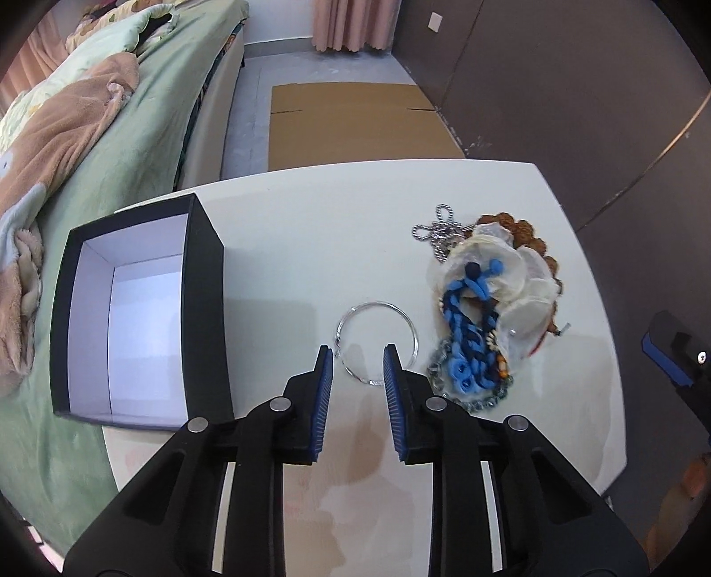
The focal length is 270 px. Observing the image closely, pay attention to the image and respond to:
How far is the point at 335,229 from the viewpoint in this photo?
0.190m

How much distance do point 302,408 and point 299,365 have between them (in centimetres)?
7.7

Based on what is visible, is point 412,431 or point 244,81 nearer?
point 412,431

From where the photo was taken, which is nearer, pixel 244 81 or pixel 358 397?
pixel 358 397

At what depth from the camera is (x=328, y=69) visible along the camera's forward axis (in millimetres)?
1052

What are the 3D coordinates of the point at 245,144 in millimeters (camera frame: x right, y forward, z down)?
(-377, 798, -485)

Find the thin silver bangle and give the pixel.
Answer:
[379, 342]

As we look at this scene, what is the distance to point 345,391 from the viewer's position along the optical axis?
0.502ft

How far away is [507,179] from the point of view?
231 mm

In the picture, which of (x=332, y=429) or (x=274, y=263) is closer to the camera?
(x=332, y=429)

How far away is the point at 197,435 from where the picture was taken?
60mm

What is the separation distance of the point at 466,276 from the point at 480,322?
3.5 centimetres

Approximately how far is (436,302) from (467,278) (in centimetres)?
2.9

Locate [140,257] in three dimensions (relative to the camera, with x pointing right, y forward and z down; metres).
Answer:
(-0.157, 0.153, -0.020)

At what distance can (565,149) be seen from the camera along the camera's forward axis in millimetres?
462

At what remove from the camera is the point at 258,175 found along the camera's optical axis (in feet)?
0.653

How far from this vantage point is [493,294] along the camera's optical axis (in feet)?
0.524

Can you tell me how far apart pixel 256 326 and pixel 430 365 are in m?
0.110
